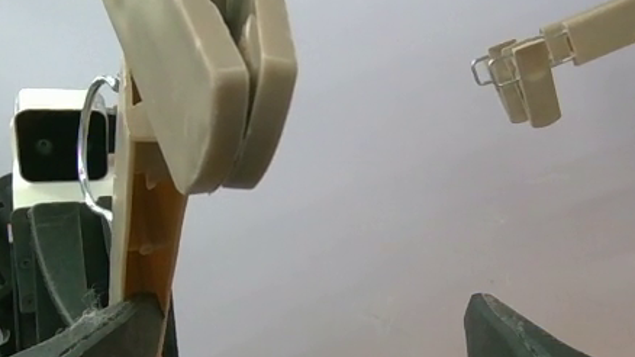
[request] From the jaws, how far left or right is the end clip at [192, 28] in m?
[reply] left 0.015
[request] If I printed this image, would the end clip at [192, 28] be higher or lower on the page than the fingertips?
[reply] higher
